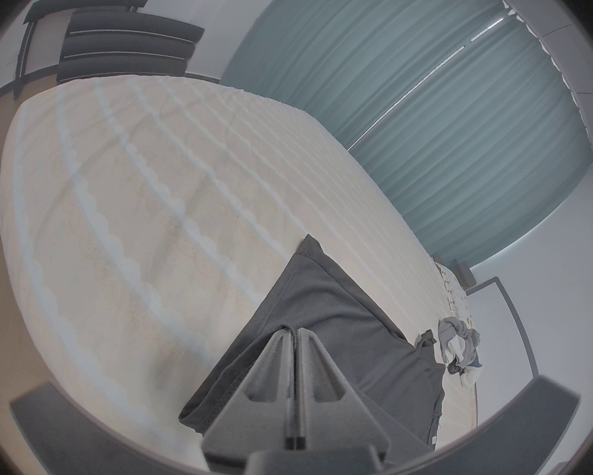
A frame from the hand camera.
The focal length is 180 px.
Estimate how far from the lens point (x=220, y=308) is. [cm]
15.4
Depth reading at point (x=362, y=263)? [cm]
38.1
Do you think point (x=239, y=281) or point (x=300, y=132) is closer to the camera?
point (x=239, y=281)
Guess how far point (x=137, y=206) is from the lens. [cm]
14.3
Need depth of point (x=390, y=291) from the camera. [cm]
40.6
